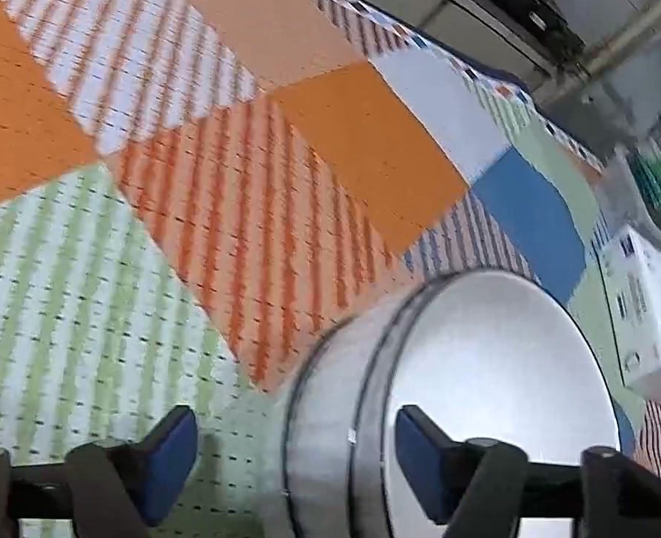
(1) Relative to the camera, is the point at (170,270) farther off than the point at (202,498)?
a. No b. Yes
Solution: b
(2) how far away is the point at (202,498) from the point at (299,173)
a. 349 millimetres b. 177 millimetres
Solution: b
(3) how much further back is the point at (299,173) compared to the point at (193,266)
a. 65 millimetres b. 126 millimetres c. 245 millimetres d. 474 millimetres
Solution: a
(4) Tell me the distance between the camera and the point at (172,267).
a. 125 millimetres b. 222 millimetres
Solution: b
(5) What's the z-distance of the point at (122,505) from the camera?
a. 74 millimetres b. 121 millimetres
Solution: a
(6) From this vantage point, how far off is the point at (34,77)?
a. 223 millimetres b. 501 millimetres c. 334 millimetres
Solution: a
